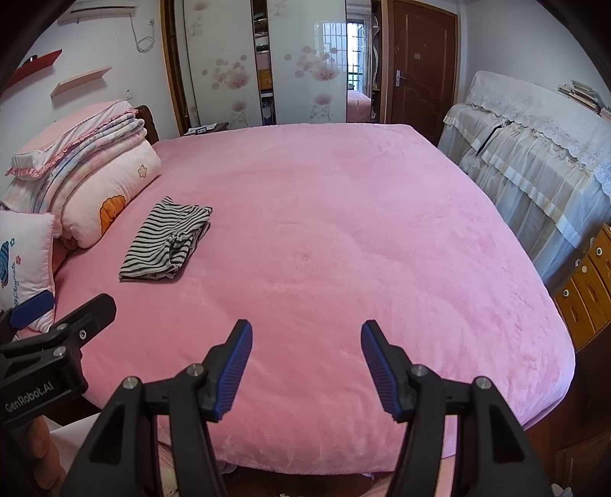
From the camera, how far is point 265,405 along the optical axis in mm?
286

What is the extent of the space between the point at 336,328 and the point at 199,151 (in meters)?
1.28

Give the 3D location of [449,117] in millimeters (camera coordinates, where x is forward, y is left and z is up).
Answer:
(1374, -1154, 1193)

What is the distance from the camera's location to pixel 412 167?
0.82 m

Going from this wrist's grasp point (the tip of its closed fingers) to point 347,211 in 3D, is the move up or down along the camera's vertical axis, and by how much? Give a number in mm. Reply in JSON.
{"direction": "up", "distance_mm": 171}

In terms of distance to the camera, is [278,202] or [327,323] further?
[278,202]

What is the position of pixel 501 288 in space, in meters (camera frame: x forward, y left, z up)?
(0.391, -0.434, -0.055)

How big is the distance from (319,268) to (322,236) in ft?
0.34

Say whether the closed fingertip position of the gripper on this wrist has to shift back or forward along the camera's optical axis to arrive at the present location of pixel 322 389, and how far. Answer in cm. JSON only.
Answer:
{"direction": "forward", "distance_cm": 17.2}

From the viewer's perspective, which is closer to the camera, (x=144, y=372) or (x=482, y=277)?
(x=144, y=372)

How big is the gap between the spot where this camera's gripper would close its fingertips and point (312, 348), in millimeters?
236

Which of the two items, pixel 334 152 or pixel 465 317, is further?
pixel 334 152

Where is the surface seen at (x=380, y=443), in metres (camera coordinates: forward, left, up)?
(0.244, -0.101, -0.252)

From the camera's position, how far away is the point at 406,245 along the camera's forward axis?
1.627 feet

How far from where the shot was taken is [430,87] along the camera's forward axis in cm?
185.7

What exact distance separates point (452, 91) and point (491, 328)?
2.97 m

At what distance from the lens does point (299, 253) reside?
0.49 m

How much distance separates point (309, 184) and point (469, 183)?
641 mm

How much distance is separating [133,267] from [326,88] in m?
2.07

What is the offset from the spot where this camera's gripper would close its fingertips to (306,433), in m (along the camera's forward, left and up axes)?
(0.130, 0.003, -0.196)

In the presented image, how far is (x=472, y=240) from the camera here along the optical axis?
0.50 meters

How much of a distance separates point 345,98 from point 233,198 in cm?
174.1

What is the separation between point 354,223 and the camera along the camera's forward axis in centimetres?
56.0

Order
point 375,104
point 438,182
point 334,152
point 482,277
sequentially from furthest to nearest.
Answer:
point 375,104
point 334,152
point 438,182
point 482,277

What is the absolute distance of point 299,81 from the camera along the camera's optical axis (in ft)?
5.32

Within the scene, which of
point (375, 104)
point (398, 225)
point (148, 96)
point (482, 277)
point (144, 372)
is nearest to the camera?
point (144, 372)

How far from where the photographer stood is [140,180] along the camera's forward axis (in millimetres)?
792
